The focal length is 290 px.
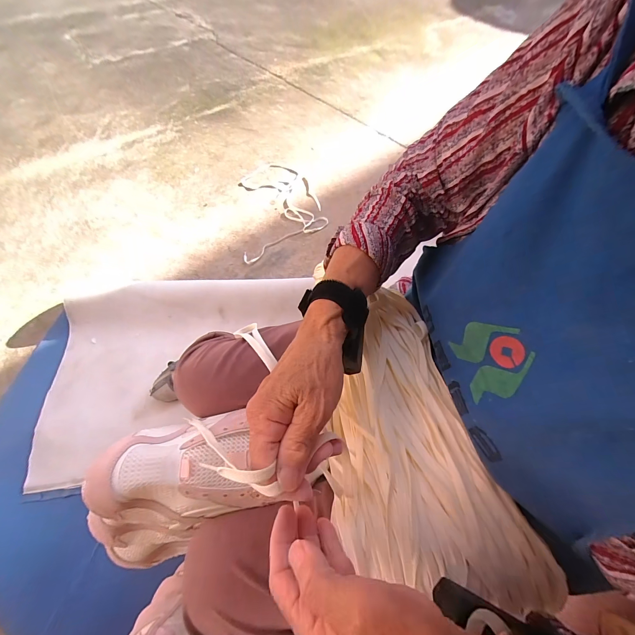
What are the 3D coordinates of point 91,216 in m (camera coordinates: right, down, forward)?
(-0.941, -0.421, 1.202)

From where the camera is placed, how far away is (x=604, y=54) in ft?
0.52

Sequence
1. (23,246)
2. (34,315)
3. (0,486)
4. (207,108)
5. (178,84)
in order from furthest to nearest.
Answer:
(178,84)
(207,108)
(23,246)
(34,315)
(0,486)

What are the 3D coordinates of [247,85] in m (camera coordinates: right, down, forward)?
(-0.481, -1.595, 1.991)

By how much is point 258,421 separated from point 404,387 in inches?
6.81

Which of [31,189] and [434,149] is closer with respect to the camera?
[434,149]

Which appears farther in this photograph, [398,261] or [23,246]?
[23,246]

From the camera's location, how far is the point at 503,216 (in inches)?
8.13

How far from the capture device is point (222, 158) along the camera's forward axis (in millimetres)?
1398

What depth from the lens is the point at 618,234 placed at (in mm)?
144

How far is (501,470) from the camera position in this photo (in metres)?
0.24

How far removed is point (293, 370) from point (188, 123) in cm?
201.5

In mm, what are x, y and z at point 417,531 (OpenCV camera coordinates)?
(86, 184, 249)

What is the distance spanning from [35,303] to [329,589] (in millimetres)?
1266

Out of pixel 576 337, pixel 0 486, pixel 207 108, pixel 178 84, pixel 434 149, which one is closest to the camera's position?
pixel 576 337

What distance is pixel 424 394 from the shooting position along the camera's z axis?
30.1cm

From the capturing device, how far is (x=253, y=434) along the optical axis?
198mm

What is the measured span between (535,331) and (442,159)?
0.537 feet

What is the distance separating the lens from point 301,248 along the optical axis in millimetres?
1011

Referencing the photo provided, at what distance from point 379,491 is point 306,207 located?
1050 millimetres

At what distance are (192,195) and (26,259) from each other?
648 mm

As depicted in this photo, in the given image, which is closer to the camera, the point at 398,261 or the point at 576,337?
the point at 576,337

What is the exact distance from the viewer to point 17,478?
65.3 centimetres
